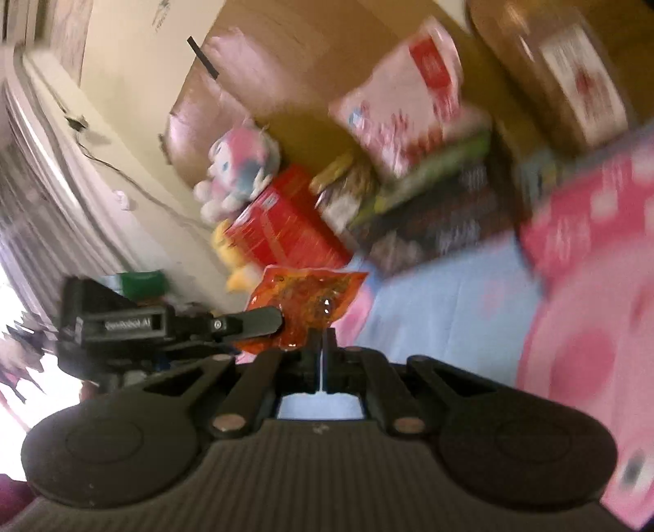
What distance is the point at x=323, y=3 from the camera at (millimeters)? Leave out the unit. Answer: 352
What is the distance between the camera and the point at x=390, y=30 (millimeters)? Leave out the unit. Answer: 350
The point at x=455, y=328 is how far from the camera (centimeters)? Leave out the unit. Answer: 23.9
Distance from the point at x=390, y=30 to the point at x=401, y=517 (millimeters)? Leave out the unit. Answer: 509
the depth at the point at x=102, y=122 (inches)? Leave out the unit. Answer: 30.6
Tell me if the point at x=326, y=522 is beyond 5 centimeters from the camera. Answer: no
